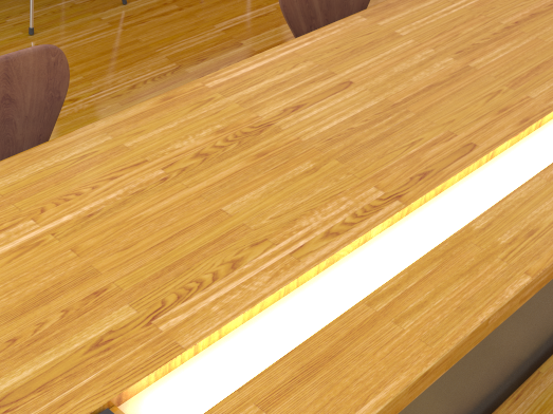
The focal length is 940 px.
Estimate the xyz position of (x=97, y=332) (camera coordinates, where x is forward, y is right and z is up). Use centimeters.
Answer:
(124, -24, -17)

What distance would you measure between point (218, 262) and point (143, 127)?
39 cm

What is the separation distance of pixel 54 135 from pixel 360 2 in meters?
0.97

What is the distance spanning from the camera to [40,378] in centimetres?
117

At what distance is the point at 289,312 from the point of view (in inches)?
52.9

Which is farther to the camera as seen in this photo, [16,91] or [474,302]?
[16,91]

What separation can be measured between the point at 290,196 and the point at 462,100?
0.50 metres

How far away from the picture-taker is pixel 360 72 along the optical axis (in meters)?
1.90

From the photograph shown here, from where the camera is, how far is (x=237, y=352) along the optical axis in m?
1.27

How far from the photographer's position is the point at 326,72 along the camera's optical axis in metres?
1.89

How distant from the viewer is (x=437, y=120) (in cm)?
177

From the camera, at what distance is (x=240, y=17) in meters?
3.44

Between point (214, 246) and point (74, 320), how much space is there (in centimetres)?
25

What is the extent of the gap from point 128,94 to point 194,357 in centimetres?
179

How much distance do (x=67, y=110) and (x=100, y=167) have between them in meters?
1.33

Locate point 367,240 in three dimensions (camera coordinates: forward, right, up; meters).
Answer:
(1.49, 0.14, -0.05)

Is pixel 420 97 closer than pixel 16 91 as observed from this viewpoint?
No

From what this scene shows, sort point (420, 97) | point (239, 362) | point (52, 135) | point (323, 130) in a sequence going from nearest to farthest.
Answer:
point (239, 362)
point (323, 130)
point (420, 97)
point (52, 135)

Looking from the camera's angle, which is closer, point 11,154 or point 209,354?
point 209,354

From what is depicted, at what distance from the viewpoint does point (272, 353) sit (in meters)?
1.27

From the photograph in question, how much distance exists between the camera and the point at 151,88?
2970mm

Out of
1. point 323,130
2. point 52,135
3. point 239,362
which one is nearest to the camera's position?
point 239,362

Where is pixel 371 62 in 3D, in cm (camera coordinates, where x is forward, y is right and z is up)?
(194, 20, 30)
